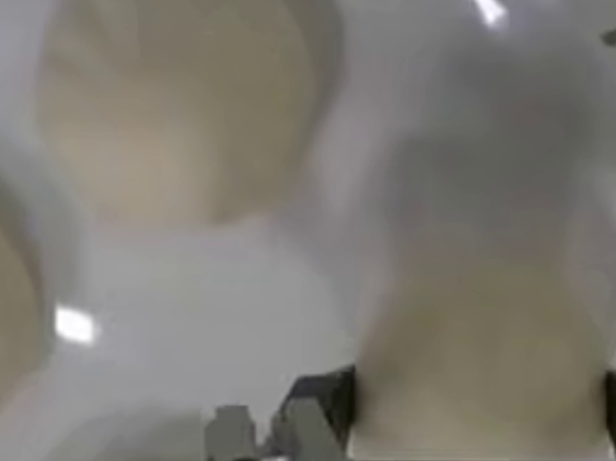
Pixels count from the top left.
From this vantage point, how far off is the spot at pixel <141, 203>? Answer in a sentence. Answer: Measured from the camera, the spot at pixel <141, 203> is 258 mm away.
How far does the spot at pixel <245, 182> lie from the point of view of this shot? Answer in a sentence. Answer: The spot at pixel <245, 182> lies at roughly 259 mm from the camera.
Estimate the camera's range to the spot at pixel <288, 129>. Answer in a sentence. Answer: Judging by eye, the spot at pixel <288, 129> is 257 mm from the camera.
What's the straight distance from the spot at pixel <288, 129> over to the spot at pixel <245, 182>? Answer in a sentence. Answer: The spot at pixel <245, 182> lies at a distance from the spot at pixel <288, 129> of about 22 mm.
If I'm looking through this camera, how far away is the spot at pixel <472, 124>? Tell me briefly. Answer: The depth of the spot at pixel <472, 124> is 258 mm.
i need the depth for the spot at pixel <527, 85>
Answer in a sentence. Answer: The spot at pixel <527, 85> lies at roughly 254 mm from the camera.
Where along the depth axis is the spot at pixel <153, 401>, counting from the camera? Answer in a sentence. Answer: Seen from the camera, the spot at pixel <153, 401> lies at a depth of 266 mm.
